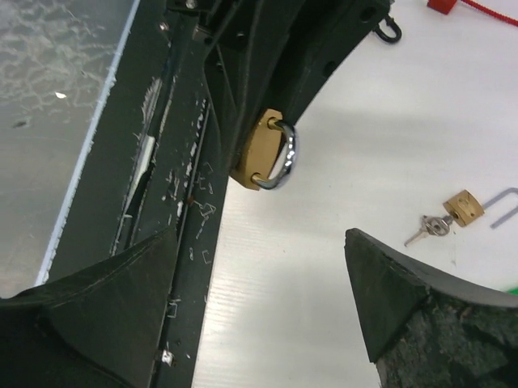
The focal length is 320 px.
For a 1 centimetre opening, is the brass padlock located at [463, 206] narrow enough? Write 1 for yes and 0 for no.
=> 0
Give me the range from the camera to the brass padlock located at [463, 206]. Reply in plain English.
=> About 31.8 centimetres from the camera.
